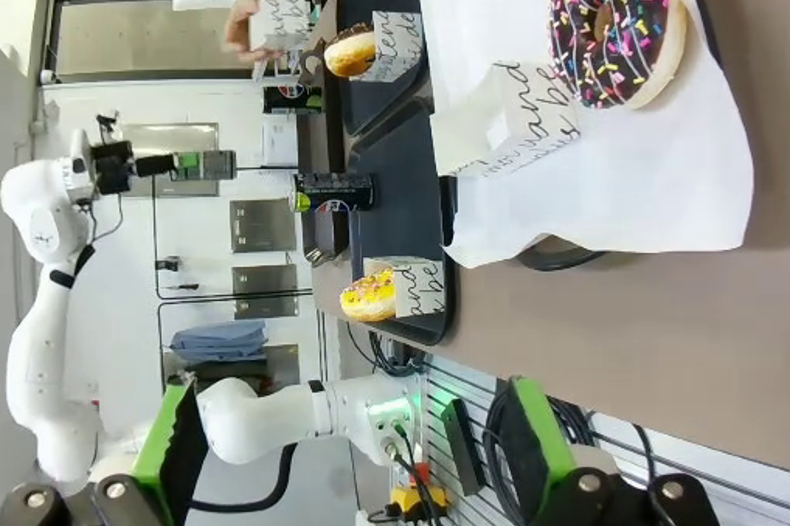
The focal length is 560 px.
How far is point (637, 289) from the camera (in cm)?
30.4
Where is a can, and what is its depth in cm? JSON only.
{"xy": [320, 191], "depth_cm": 75.1}
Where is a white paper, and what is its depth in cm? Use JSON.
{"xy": [395, 28], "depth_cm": 57.4}
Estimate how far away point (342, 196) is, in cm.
76.3
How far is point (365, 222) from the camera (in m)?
0.816
